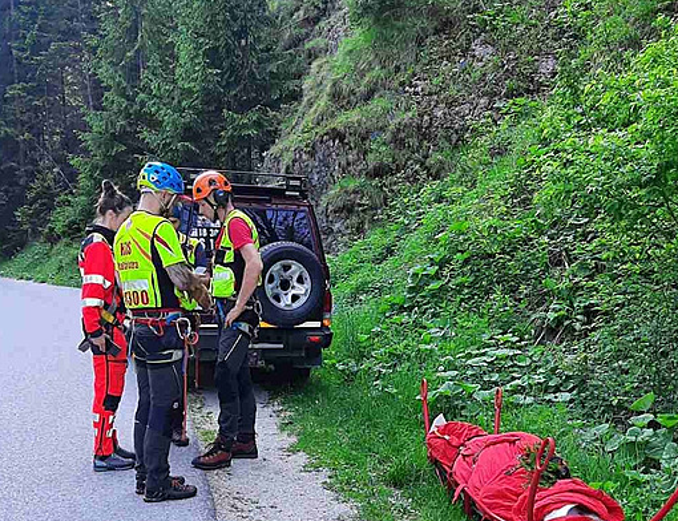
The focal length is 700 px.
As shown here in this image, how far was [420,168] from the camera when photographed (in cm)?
1431

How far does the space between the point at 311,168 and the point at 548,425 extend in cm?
1237

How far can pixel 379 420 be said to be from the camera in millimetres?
6410

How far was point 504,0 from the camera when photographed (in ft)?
48.1

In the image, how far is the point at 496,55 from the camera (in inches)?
551

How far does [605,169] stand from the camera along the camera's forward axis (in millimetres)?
5382

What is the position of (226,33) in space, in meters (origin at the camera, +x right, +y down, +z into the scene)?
(-3.31, -6.68, 20.58)

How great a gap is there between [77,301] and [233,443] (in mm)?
14992

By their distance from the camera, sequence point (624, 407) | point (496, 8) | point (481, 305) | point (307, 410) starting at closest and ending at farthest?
point (624, 407) < point (307, 410) < point (481, 305) < point (496, 8)

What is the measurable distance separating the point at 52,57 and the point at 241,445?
36.9m

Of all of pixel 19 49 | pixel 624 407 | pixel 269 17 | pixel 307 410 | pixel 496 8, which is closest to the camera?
pixel 624 407

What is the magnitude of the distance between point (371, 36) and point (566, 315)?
11324mm

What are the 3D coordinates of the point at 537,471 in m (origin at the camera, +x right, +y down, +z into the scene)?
(1.00, 1.07, 3.50)

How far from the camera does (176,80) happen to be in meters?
22.6

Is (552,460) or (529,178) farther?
(529,178)

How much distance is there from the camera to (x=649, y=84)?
5.19 meters

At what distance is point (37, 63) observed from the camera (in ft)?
123

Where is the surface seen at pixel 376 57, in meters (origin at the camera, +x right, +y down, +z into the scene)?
(0.92, -4.93, 16.97)

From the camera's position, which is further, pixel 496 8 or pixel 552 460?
pixel 496 8

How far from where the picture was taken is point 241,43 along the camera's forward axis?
21003mm

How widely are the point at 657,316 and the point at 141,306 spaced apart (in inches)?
177

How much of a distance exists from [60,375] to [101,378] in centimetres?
395

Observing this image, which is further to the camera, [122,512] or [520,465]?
[122,512]
